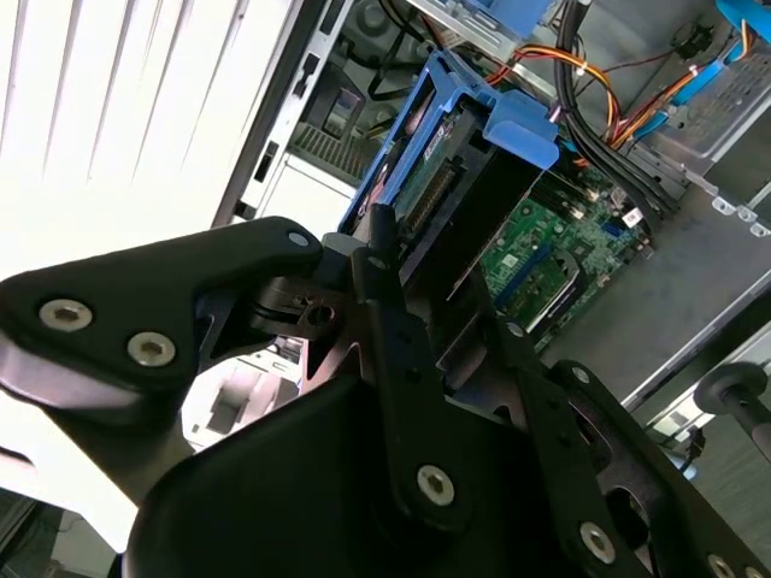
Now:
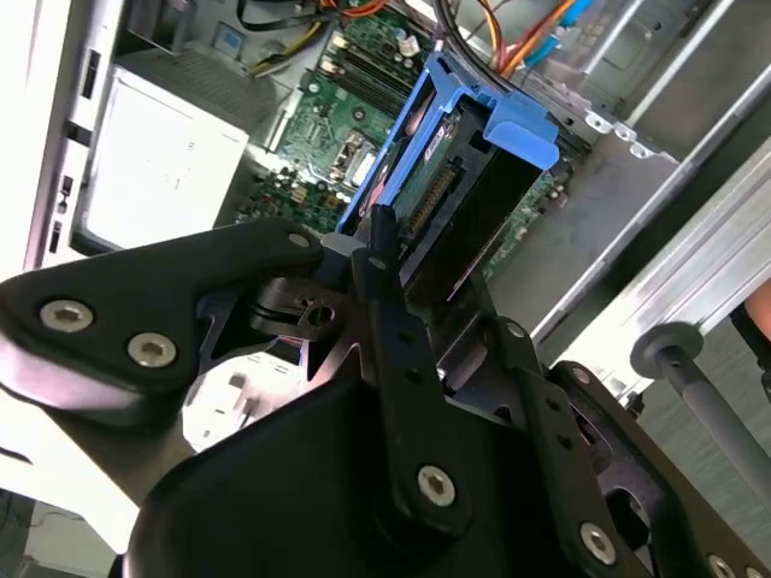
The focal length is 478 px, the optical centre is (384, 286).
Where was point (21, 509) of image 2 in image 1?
[46, 515]
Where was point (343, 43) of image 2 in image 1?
hidden
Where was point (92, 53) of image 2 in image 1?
[270, 143]
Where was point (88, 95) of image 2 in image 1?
[260, 178]
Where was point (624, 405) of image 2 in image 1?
[684, 438]
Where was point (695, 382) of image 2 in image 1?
[765, 422]
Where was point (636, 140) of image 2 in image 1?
[756, 220]
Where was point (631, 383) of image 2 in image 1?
[693, 417]
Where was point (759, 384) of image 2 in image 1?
out of view
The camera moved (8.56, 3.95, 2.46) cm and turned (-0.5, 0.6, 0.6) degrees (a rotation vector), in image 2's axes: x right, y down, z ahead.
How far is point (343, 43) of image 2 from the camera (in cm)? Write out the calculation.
Same point in image 1: hidden, so can't triangulate
Estimated depth ~ 36.6 cm
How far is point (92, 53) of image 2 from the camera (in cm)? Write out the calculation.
Same point in image 1: (270, 143)
Lens distortion: small
Corrected for the turn = (270, 143) rotated by (0.5, -0.6, -0.6) degrees = (263, 139)
Parallax in x = 263 - 92 = 171 px
Pixels from centre = 263 - 384 = -121 px
Depth = (focal length * move right - pixels from centre * move ahead) / parallax = (478 * 8.56 - (-121) * 2.46) / 171 = (4091.68 - (-297.66)) / 171 = 4389.34 / 171 = 25.7 cm
